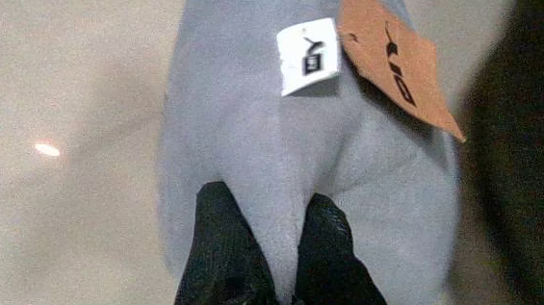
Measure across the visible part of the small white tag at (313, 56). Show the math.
Physical size ≈ 1.6 cm
Opposite edges: (280, 59), (338, 54)
Apparent size = √((338 − 280)² + (59 − 54)²) = 58 px
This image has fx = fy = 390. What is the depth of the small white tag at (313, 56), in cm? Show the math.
Depth = focal length × physical size / apparent size = 390 × 1.6 / 58 = 10.8 cm
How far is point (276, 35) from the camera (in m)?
0.112
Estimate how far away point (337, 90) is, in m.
0.105
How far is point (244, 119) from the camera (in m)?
0.090
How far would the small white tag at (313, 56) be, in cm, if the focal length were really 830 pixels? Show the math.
Depth = focal length × physical size / apparent size = 830 × 1.6 / 58 = 22.9 cm
